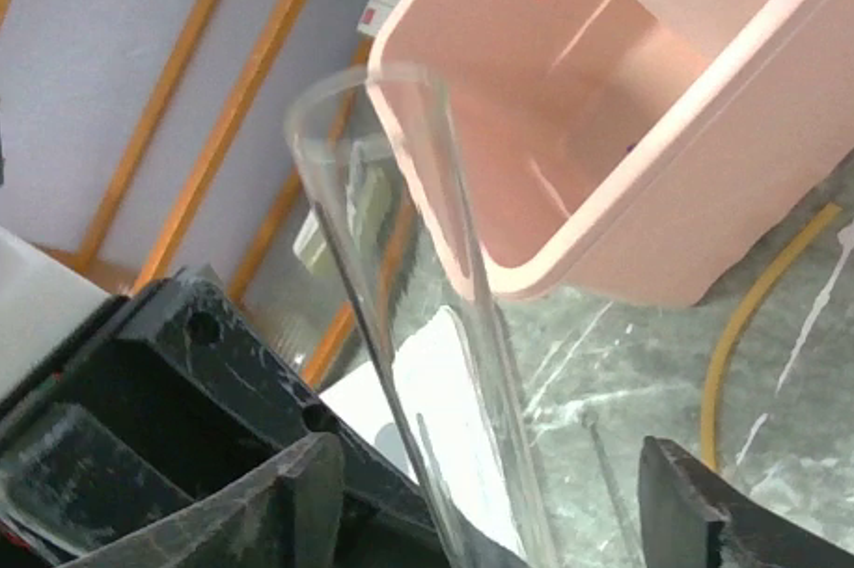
Measure how far the pink tub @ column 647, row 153 is from the gripper's fingertips.
Options: 0.033 meters | 0.059 meters | 0.108 meters | 0.197 meters
=> 0.197 meters
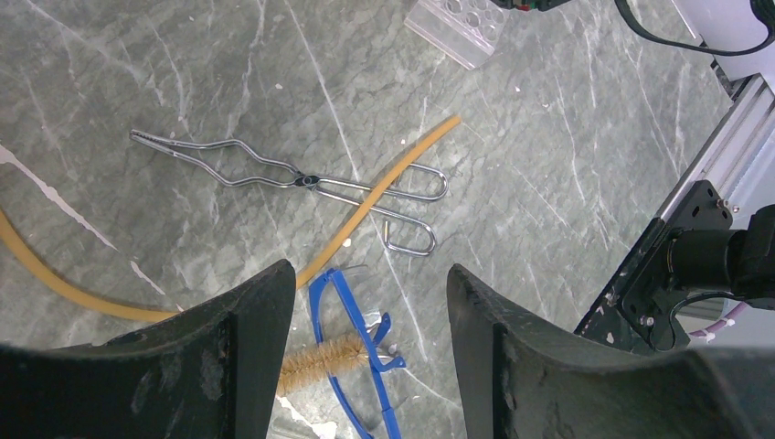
Measure how far the tan rubber hose @ column 124, row 311 is from the gripper's fingertips.
Options: 0.203 meters | 0.440 meters
=> 0.203 meters
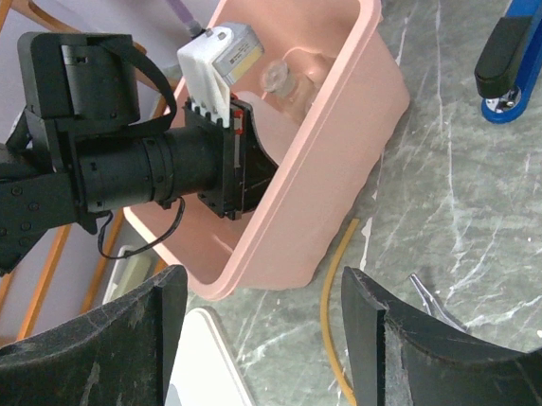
Measure how far the pink tub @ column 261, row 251 is from the gripper's fingertips.
Options: 0.417 meters | 0.208 meters | 0.104 meters
=> 0.208 meters
